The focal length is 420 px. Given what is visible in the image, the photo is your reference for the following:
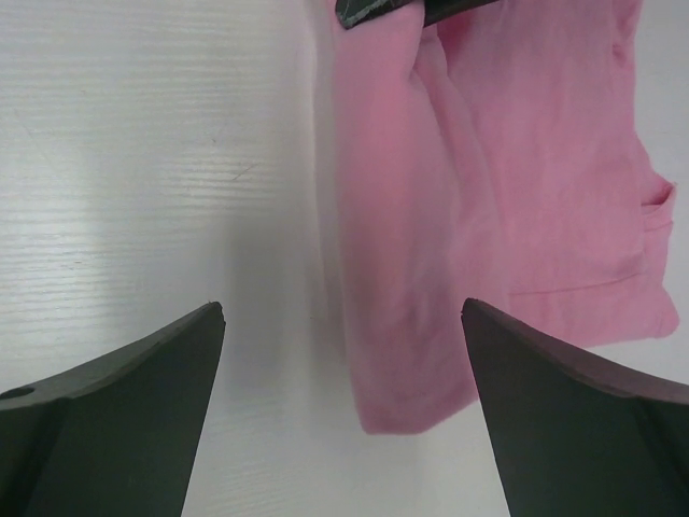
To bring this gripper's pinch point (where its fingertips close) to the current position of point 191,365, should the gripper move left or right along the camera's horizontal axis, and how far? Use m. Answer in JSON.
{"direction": "left", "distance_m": 0.043}

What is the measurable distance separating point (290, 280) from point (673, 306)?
0.836 ft

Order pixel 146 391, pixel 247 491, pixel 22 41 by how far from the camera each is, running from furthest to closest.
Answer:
pixel 247 491 → pixel 22 41 → pixel 146 391

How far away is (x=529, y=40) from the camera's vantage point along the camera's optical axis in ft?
0.72

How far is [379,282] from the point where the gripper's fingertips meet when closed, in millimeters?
34

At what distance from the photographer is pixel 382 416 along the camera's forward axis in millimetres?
189

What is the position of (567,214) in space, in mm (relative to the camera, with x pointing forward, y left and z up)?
(240, -126, 28)

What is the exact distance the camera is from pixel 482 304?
14.1cm

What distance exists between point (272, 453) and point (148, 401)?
5.27 inches

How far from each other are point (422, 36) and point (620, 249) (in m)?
0.17

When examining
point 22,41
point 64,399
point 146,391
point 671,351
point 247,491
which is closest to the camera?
point 64,399

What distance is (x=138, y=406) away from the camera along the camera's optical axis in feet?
0.29

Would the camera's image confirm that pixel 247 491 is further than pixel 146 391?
Yes

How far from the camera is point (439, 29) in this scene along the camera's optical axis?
20.7cm

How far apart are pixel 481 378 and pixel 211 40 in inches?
7.07

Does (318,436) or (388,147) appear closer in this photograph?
(388,147)

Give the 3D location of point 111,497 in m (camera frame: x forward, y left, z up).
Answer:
(0.079, 0.045, -0.045)

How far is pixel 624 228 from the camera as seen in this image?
251 mm

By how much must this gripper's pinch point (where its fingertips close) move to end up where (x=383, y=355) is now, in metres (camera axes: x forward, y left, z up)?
(0.034, -0.017, -0.023)

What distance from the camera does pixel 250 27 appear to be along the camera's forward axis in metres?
0.19

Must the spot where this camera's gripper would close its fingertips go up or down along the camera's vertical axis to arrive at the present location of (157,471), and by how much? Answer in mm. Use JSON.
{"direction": "down", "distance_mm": 31}

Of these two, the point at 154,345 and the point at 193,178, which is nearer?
the point at 154,345

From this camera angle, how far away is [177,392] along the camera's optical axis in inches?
4.26

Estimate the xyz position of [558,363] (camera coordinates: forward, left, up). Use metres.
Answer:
(0.089, -0.045, -0.021)

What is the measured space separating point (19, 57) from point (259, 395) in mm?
178

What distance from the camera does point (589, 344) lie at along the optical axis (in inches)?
10.16

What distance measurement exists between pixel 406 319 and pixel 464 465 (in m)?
0.12
